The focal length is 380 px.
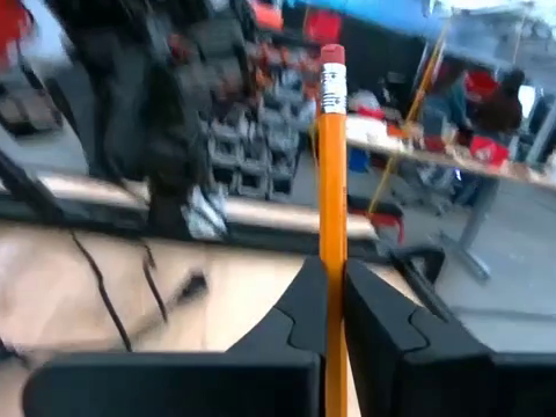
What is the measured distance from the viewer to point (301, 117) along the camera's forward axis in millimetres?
2063

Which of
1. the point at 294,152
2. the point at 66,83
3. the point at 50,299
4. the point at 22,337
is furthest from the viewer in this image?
the point at 294,152

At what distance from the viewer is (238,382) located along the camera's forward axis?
0.035 metres

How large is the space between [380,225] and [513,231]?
7.215 ft

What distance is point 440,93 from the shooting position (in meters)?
3.528

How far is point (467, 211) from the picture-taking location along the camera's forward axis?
11.708 feet

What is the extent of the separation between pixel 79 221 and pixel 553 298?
303.5 centimetres

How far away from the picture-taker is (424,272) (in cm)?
60.0

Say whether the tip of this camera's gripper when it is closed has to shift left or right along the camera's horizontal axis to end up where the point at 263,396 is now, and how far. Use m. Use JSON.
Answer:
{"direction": "left", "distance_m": 0.017}

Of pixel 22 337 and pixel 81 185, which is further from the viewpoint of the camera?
pixel 81 185

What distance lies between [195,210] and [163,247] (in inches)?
2.68

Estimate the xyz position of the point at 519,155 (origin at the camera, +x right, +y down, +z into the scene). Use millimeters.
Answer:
(1751, -382, 2625)

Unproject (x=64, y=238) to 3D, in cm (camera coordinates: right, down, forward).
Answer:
(-26.6, 3.7, 47.5)

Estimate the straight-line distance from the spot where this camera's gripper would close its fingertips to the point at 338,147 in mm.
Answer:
37

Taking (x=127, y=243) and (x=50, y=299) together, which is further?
(x=127, y=243)

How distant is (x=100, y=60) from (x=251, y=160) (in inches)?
75.00

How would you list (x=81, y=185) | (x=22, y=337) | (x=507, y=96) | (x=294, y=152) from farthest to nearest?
(x=507, y=96), (x=294, y=152), (x=81, y=185), (x=22, y=337)

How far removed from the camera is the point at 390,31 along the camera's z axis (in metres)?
3.861

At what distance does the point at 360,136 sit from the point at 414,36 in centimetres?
239.8

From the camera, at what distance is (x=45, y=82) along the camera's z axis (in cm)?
24.7

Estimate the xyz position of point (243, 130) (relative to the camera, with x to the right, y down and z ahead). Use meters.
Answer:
(-0.189, -0.437, 2.116)

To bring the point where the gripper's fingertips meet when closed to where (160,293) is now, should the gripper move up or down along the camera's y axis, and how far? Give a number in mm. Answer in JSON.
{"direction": "down", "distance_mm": 75}

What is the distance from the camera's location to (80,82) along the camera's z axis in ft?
0.831

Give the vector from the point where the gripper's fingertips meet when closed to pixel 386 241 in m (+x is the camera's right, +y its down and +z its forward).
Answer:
(0.170, 0.037, 0.523)

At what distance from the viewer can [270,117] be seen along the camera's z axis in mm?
2067

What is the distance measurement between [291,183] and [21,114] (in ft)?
6.419

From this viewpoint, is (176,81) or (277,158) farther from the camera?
(277,158)
